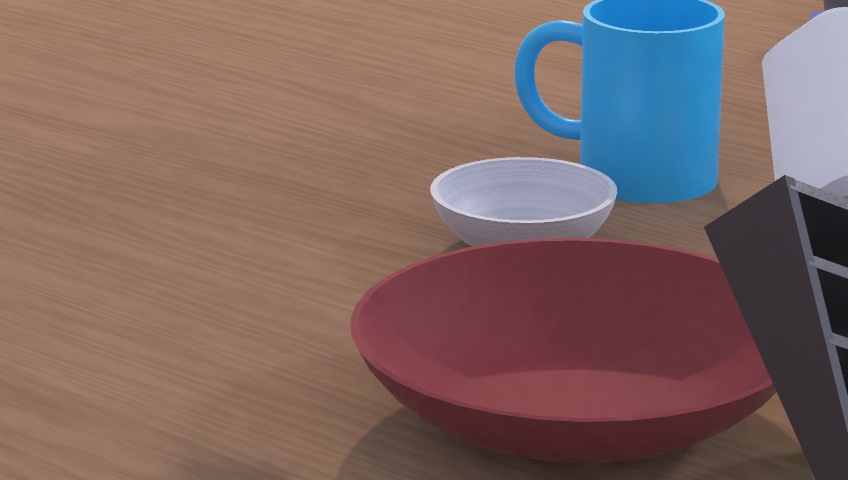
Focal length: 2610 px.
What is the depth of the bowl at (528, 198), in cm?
119.0
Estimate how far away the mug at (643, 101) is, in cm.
131.8
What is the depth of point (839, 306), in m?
0.647
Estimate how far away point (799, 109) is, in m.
0.673
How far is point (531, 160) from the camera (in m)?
1.220
